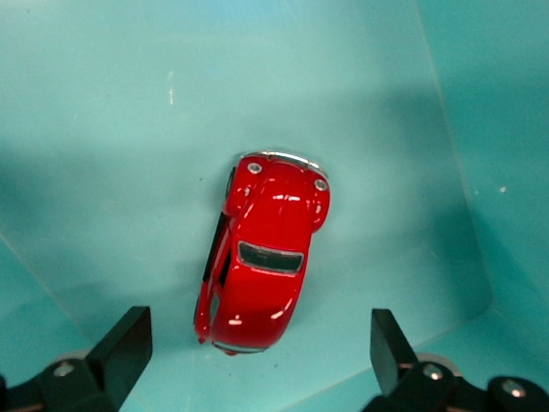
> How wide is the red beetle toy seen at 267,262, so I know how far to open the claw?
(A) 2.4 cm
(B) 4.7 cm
(B)
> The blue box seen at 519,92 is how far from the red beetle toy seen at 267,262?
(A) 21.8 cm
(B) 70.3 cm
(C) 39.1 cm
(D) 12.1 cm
(D)
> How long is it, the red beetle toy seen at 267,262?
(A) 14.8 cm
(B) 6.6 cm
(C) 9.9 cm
(C)
